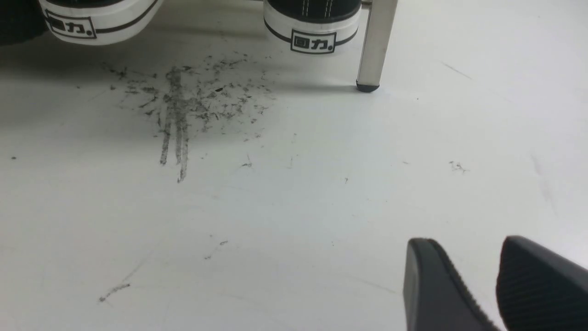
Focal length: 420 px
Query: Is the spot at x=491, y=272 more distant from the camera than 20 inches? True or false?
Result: false
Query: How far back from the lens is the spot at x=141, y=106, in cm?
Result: Its depth is about 34 centimeters.
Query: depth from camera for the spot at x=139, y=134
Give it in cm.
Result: 32 centimeters from the camera.
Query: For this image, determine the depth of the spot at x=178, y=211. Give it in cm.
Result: 27 centimeters.
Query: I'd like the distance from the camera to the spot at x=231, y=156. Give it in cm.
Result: 31 centimeters or so.
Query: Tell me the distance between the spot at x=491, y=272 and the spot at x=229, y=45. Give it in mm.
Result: My estimate is 321 millimeters.
